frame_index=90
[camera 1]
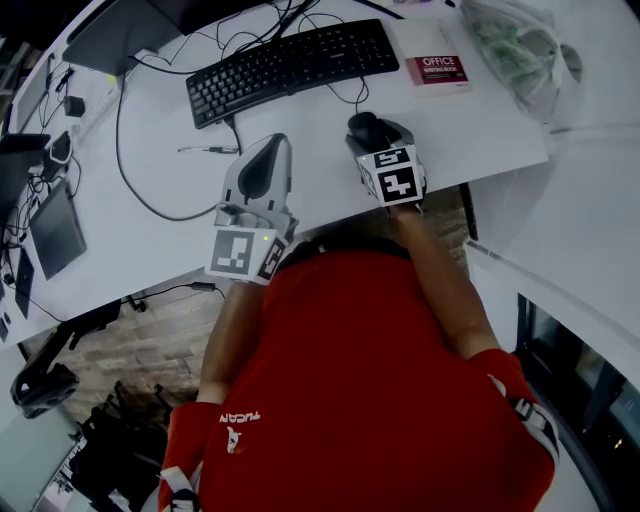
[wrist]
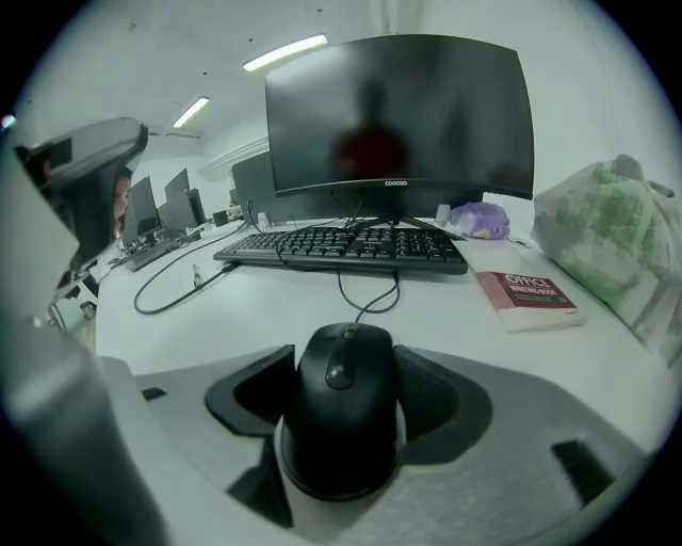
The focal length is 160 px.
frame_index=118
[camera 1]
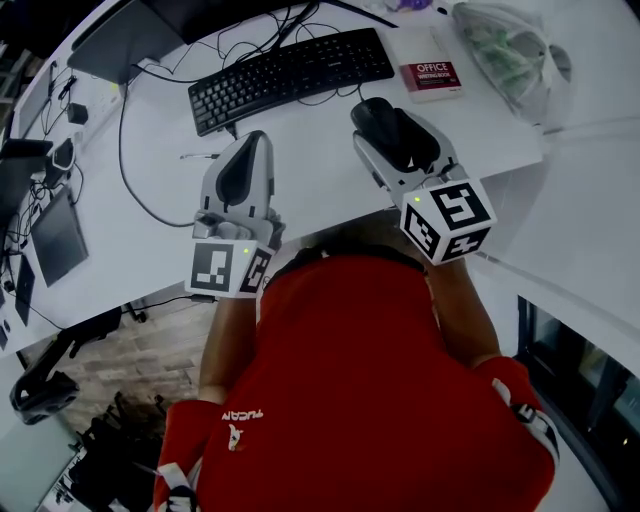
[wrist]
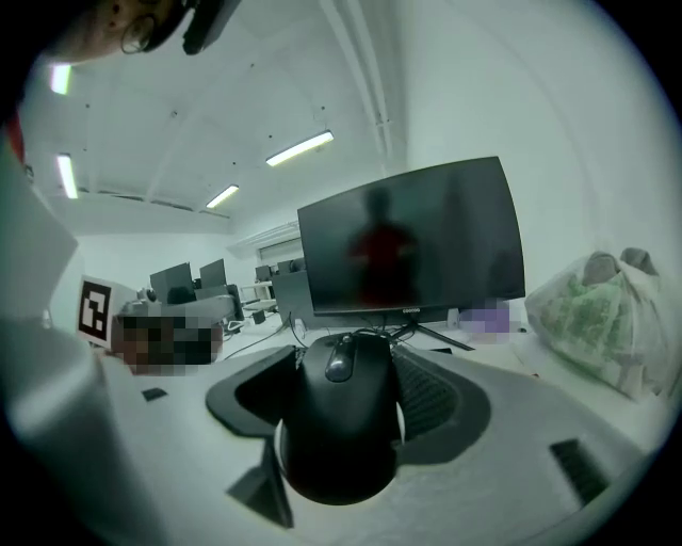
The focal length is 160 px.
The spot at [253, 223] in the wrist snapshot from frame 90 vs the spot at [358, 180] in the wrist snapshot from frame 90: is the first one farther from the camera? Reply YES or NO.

YES

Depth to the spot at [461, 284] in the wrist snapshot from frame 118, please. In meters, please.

Estimated at 0.341 m.

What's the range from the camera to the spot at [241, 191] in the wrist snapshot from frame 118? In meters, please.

It's 3.808 m away.

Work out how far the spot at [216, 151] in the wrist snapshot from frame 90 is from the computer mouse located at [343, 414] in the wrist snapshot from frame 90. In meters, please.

5.596 m or so.

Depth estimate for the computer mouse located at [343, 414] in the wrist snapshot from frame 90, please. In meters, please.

Depth: 0.070 m.

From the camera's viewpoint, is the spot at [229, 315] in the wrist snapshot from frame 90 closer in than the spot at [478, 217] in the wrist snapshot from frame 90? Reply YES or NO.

YES

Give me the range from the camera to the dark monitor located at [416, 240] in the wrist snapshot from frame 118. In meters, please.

Roughly 0.378 m from the viewpoint.

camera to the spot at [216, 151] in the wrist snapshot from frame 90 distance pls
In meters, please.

It's roughly 3.089 m from the lens.

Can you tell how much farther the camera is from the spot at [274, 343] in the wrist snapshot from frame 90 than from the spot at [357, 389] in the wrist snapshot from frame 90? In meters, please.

0.047 m farther.

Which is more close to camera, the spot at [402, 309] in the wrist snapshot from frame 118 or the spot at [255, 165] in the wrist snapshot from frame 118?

That's the spot at [402, 309] in the wrist snapshot from frame 118.

